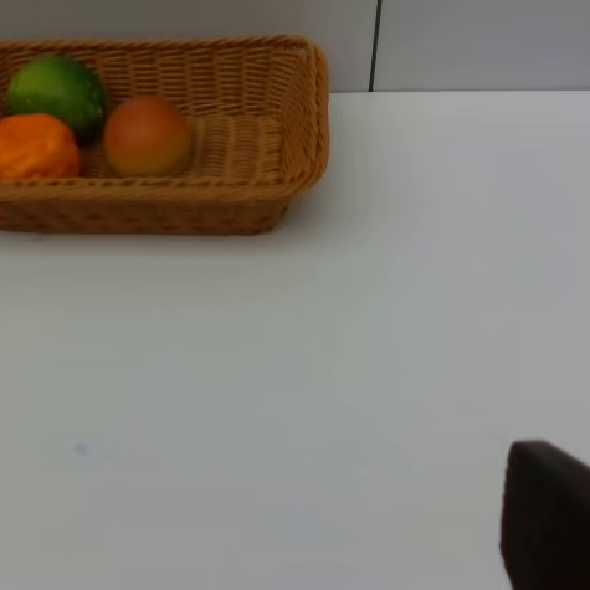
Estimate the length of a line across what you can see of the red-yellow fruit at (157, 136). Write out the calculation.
Real span ~ 6.6 cm
Endpoints: (104, 136), (191, 136)
Apparent span = 191 - 104 = 87 px
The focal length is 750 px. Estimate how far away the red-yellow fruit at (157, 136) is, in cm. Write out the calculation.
Distance from the camera = focal length * real span / apparent span = 750 * 6.6 / 87 = 56.9 cm
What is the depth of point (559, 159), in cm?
57.7
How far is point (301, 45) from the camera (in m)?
0.597
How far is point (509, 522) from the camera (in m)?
0.117
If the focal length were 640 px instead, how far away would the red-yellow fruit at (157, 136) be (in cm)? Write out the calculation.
Distance from the camera = focal length * real span / apparent span = 640 * 6.6 / 87 = 48.6 cm
